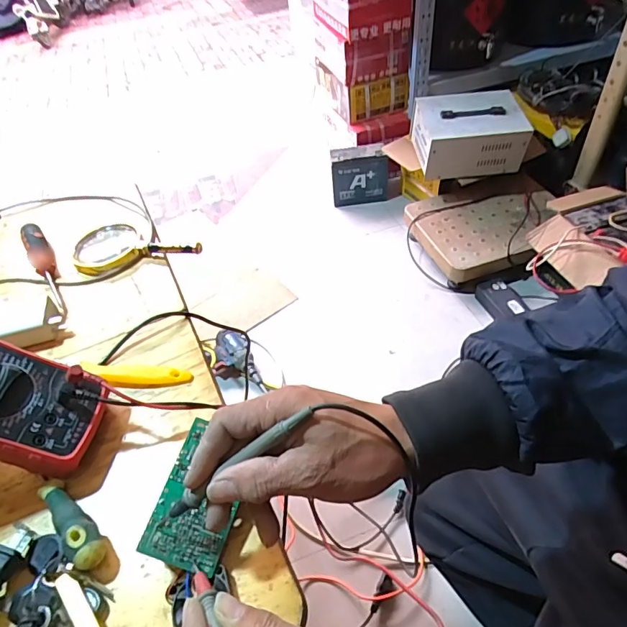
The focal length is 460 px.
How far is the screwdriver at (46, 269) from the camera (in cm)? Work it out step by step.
Edge pixels: (20, 232), (67, 312)
Physical size across the view ≈ 11.3 cm
Size in the image = sqrt((67 - 20)^2 + (312 - 232)^2) = 93 px
Distance from the camera = focal length * physical size / size in the image = 460 * 11.3 / 93 = 55.9 cm
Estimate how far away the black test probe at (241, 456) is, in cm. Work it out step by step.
Edge pixels: (167, 517), (307, 407)
Physical size across the view ≈ 11.4 cm
Size in the image = sqrt((307 - 167)^2 + (517 - 407)^2) = 178 px
Distance from the camera = focal length * physical size / size in the image = 460 * 11.4 / 178 = 29.5 cm
